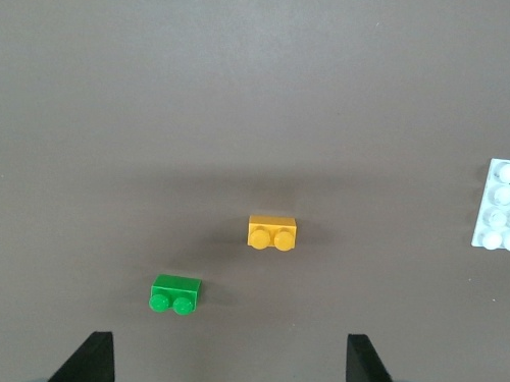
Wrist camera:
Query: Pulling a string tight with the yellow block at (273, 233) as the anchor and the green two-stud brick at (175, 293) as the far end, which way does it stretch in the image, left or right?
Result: Left.
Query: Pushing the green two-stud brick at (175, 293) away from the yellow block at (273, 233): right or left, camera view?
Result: Left.
